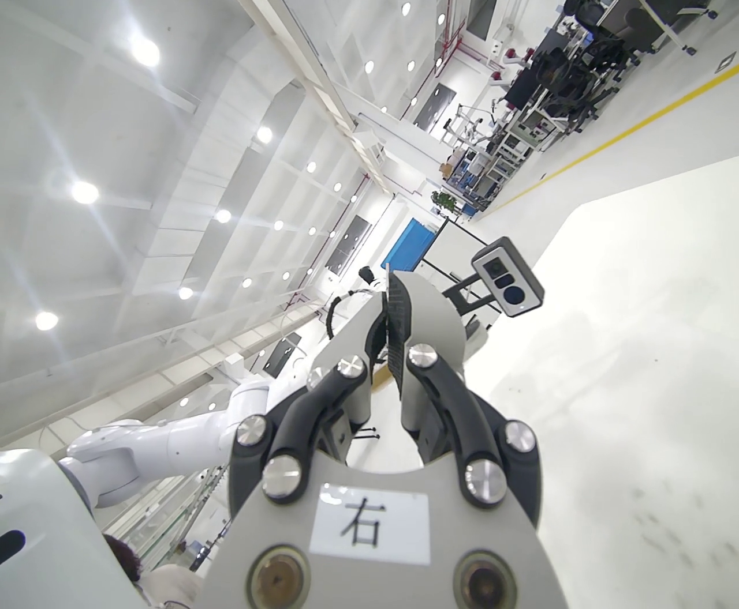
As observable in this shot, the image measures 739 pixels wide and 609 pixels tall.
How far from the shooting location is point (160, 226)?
2.94 meters

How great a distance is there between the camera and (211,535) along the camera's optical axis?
3.97m

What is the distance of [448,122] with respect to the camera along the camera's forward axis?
18.294ft

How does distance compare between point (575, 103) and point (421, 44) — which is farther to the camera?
point (421, 44)

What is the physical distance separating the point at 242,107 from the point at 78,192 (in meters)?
1.79

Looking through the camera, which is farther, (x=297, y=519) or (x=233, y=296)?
(x=233, y=296)

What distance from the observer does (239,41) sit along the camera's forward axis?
249.8 centimetres

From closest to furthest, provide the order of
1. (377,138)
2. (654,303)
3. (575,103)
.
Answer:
(654,303) → (575,103) → (377,138)

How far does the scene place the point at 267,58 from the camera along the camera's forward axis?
9.272 ft

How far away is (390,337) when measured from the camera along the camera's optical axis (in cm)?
11.4

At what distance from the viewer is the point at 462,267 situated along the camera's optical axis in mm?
1969

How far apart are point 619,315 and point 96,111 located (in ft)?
10.95

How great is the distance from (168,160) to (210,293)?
2119mm

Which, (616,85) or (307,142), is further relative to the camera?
(307,142)

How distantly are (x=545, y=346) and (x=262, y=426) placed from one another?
402 millimetres

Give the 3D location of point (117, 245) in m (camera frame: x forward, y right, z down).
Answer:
(2.719, -2.667, -0.499)

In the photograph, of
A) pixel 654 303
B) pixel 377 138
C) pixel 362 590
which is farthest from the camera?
pixel 377 138

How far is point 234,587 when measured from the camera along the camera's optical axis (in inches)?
1.72

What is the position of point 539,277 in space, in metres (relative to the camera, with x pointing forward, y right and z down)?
(0.504, 0.305, -0.029)

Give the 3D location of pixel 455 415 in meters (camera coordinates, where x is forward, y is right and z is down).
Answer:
(0.070, 0.021, 0.031)

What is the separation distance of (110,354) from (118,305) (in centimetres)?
72.6

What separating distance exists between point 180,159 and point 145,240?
981 millimetres

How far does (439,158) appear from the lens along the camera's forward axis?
455.7 cm
